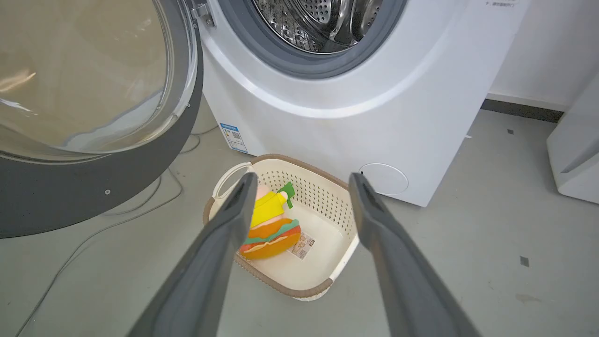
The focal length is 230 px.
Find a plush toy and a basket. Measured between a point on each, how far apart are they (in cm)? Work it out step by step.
Plush toy: pixel (275, 230), depth ≈ 48.9 cm
Basket: pixel (302, 276), depth ≈ 49.7 cm
Difference across the image ≈ 11.8 cm
Depth difference = 49.7 − 48.9 = 0.8 cm
Straight-line distance = √(difference across the image² + depth difference²) = √(11.8² + 0.8²) = 11.8 cm
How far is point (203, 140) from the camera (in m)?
0.882
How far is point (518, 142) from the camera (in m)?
0.681
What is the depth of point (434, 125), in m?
0.386
